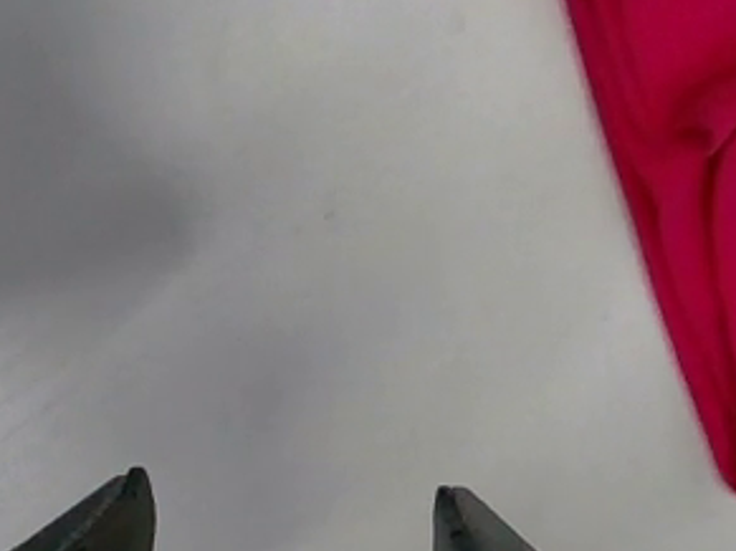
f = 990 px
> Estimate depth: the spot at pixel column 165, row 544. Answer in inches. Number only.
8.9
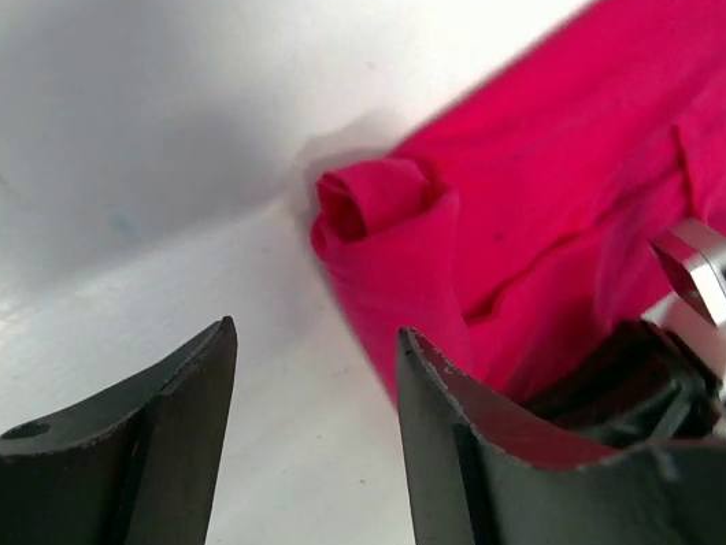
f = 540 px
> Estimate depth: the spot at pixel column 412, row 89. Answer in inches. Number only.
8.2
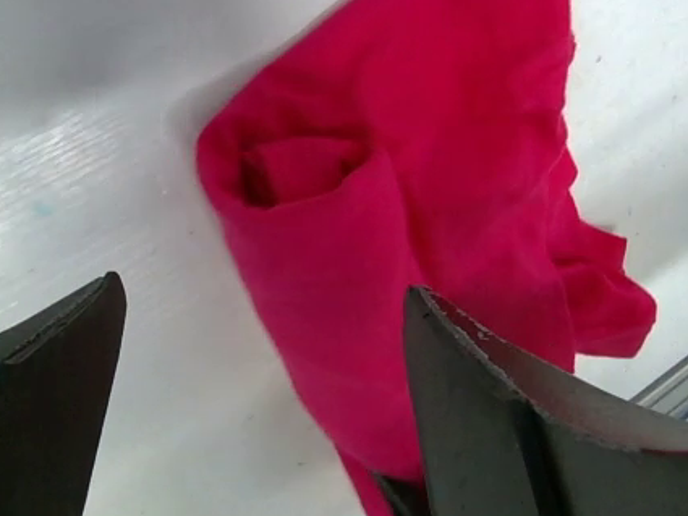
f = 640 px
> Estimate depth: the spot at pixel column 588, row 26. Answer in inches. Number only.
10.8
